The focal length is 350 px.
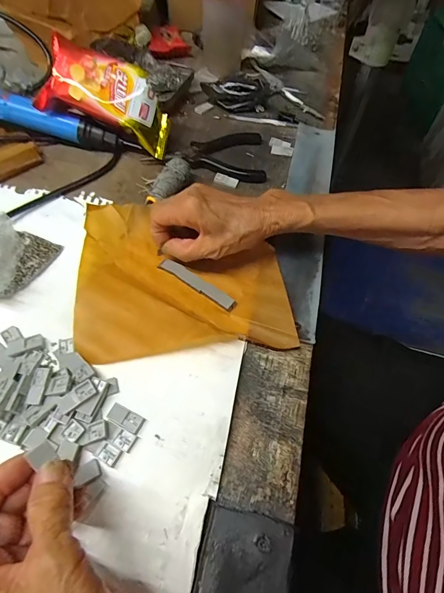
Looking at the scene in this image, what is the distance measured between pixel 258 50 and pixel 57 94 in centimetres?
34.5

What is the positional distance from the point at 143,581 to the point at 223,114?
1.773 feet

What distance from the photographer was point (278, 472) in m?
0.263

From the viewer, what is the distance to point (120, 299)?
31.8 cm

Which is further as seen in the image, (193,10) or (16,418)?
(193,10)

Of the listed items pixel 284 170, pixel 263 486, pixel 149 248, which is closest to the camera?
pixel 263 486

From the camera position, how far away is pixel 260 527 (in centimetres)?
23.5

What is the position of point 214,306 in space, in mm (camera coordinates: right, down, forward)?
(-7, 9, 336)

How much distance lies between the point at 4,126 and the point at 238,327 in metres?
0.416

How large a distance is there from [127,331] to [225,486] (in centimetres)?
14.5

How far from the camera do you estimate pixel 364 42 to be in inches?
23.91

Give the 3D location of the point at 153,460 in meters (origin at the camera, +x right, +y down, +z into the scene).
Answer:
(-0.050, 0.120, 0.259)

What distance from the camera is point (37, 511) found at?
6.84 inches

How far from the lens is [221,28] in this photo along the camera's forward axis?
20.24 inches

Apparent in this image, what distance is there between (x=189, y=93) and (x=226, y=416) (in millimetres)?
491

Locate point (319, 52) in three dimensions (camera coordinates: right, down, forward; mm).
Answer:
(179, -447, 651)

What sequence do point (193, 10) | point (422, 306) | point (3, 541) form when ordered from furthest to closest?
point (422, 306) > point (193, 10) > point (3, 541)

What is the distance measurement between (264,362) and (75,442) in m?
0.161

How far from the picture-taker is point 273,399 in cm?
29.4

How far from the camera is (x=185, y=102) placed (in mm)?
547

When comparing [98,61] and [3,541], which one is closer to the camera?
[3,541]

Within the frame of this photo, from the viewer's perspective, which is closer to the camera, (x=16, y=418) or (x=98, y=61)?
(x=16, y=418)

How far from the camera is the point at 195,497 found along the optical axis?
248mm
